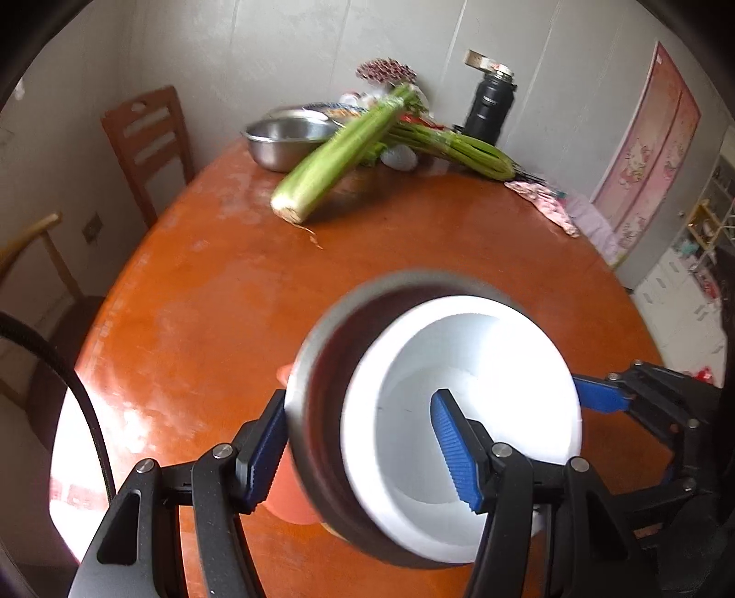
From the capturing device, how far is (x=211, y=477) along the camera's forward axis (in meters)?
0.062

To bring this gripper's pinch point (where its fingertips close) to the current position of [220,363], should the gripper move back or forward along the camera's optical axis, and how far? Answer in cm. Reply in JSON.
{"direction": "forward", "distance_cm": 5.5}

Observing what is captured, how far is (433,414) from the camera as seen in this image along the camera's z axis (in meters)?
0.115

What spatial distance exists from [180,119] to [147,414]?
1.154m

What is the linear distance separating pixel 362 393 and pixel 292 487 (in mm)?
76

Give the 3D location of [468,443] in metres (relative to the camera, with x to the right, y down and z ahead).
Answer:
(0.034, 0.040, 0.082)

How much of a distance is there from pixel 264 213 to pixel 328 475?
0.995 feet

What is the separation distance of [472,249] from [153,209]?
0.939 metres

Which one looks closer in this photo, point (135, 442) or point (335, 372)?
point (335, 372)

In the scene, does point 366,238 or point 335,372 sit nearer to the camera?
point 335,372

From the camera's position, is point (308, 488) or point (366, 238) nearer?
point (308, 488)

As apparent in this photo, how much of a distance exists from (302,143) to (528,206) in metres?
0.483

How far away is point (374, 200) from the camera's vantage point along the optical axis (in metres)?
0.364

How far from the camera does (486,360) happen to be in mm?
134

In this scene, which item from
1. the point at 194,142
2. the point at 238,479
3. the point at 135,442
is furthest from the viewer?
the point at 194,142

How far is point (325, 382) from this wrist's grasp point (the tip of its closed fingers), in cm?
2.9

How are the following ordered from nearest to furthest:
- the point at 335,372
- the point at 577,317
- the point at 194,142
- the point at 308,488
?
the point at 308,488 → the point at 335,372 → the point at 577,317 → the point at 194,142

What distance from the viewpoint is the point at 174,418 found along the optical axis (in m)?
0.153

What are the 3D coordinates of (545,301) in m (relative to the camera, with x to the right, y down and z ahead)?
(0.229, -0.027, 0.306)

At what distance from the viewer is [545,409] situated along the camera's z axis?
113mm

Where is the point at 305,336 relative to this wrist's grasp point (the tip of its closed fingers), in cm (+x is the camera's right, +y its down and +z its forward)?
(-4.5, -2.4, 8.4)

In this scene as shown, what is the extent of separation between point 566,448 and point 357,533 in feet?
0.324

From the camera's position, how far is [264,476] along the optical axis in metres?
0.075

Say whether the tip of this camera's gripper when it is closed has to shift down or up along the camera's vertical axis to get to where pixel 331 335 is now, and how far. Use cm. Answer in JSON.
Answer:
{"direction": "up", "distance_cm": 2.9}

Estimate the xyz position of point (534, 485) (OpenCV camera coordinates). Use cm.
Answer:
(5.1, 4.9, 6.3)

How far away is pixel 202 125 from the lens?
771 millimetres

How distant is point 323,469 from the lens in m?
0.091
